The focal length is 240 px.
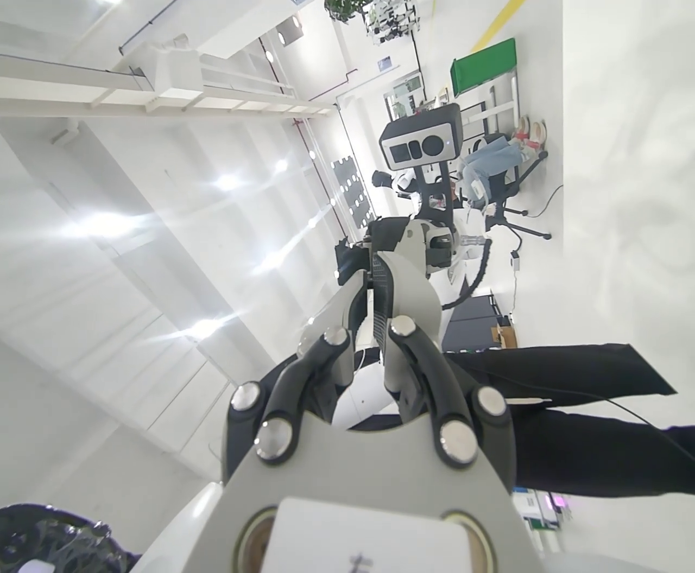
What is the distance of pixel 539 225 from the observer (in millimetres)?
2099

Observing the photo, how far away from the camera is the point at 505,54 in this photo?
1878mm

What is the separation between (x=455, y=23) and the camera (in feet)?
10.449

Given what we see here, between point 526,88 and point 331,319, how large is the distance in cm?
252.0

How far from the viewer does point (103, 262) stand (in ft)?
11.633

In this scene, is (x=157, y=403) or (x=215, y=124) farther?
(x=215, y=124)

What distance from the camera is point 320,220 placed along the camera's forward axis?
22.539 ft

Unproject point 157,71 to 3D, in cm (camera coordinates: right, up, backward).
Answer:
(-327.5, 305.0, -374.8)

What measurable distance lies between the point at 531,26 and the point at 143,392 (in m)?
5.983

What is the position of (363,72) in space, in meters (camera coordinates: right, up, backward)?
(-0.117, 4.683, -5.784)

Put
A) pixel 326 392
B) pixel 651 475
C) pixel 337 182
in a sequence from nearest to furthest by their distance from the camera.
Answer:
pixel 326 392 → pixel 651 475 → pixel 337 182

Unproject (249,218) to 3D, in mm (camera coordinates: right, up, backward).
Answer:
(-2554, 1053, -5179)

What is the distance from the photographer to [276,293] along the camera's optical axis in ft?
18.025

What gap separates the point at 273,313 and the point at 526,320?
4747 mm

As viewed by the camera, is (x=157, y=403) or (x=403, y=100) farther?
(x=403, y=100)

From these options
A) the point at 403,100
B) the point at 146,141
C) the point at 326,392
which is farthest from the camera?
the point at 403,100

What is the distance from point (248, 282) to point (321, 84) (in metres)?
5.258

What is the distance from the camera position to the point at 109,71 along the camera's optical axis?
3.411m

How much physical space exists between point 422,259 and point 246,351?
564.7 centimetres

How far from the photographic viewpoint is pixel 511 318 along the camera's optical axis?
12.900 feet

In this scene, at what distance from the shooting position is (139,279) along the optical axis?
382.2 centimetres

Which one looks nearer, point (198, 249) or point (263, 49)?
point (198, 249)

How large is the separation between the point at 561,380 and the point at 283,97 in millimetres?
6978
